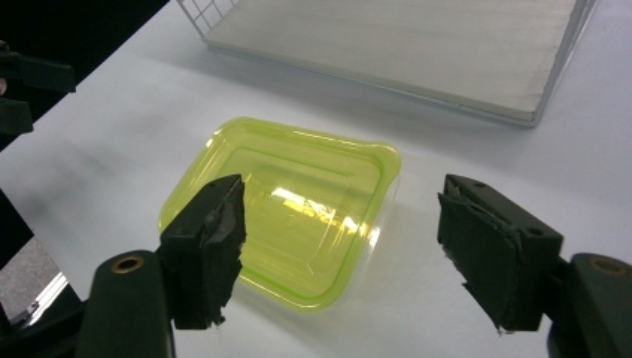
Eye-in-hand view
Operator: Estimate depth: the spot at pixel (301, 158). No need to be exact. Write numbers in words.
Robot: nine inches
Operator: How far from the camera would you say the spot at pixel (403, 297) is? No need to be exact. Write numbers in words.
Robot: eight inches
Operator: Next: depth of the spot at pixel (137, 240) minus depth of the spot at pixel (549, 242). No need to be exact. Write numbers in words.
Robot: nine inches
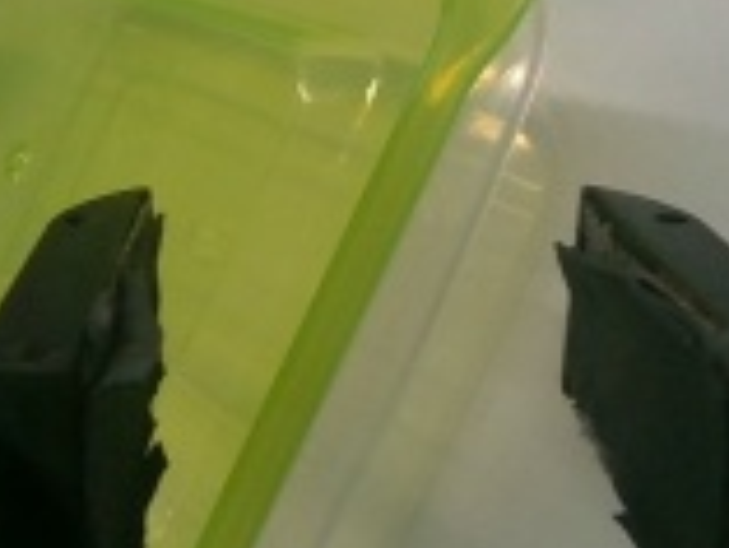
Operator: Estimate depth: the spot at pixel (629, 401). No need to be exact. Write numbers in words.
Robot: four inches
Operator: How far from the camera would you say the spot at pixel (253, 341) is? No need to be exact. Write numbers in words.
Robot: seven inches
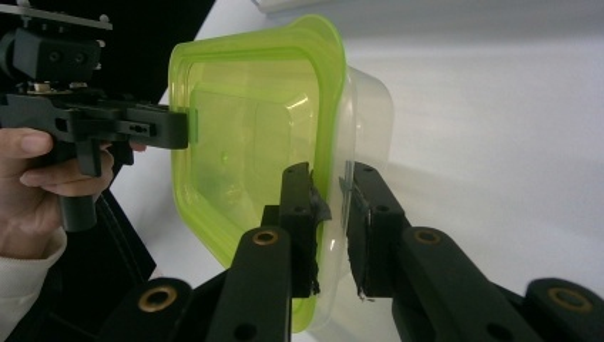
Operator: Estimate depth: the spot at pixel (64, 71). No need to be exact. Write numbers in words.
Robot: nine inches
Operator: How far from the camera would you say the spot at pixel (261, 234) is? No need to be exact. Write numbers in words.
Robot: three inches
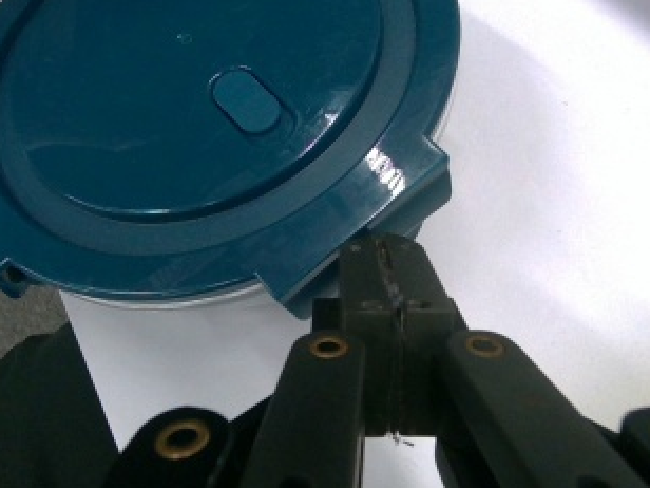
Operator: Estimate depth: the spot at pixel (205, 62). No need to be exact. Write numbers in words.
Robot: four inches
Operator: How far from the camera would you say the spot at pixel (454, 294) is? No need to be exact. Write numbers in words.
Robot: six inches
